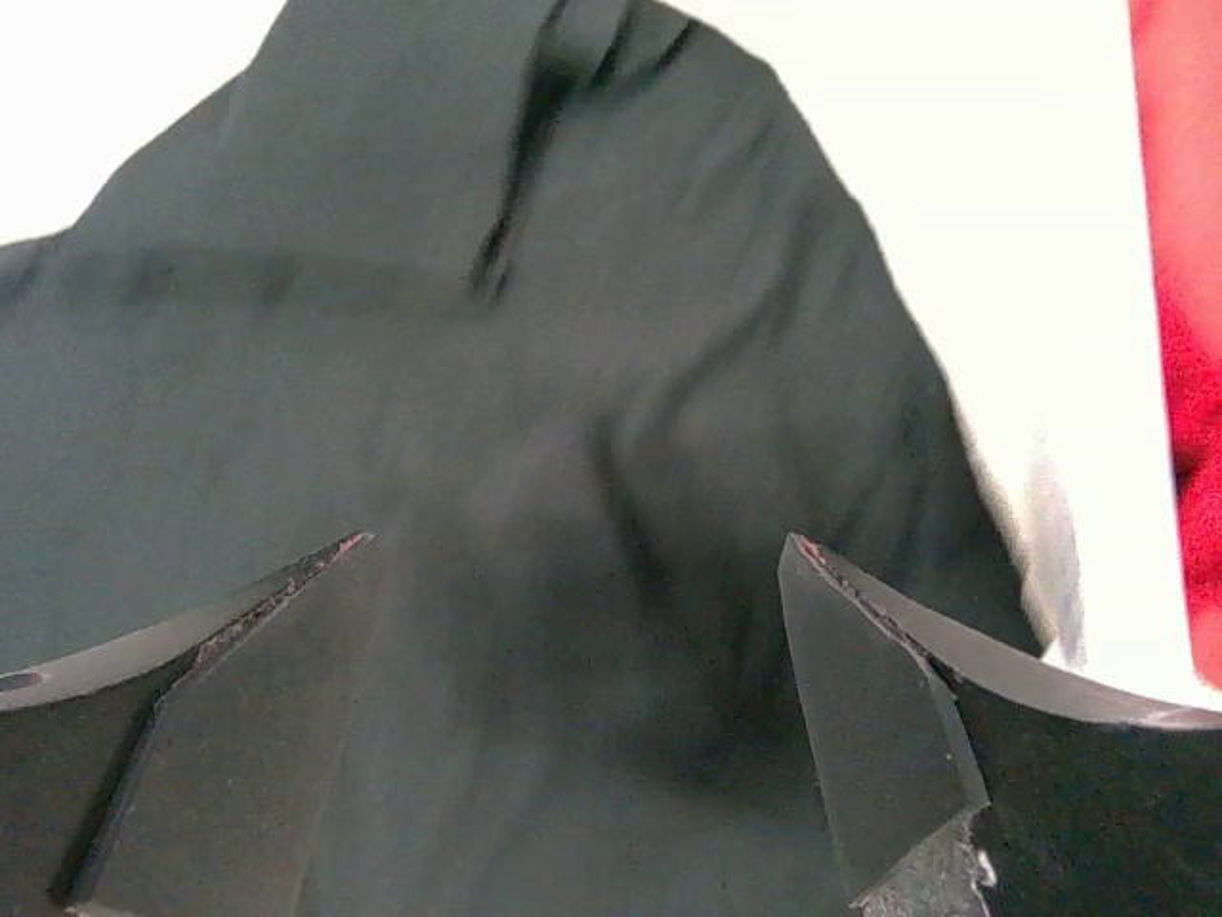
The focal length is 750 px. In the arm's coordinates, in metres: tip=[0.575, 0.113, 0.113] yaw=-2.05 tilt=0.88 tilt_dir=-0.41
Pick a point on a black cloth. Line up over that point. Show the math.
Black cloth: at (493, 285)
Going straight down, the gripper lands at: (613, 517)
Gap right in the picture ≈ -0.040 m
Gap up in the picture ≈ 0.074 m
Picture right, in the arm's axes = (cos(yaw), sin(yaw)) = (cos(-2.05), sin(-2.05)) = (-0.461, -0.887)
Picture up, in the arm's axes = (-sin(yaw), cos(yaw)) = (0.887, -0.461)
Move = gap right · picture right + gap up · picture up = -0.040 · (-0.461, -0.887) + 0.074 · (0.887, -0.461) = (0.084, 0.001) m
Goal = tip + move = (0.575, 0.113) + (0.084, 0.001) = (0.659, 0.114) m
Length of the move = √(0.084² + 0.001²) = 0.084 m
Lined up before moving (within 0.02 m)? 0.084 ≥ 0.02, so no
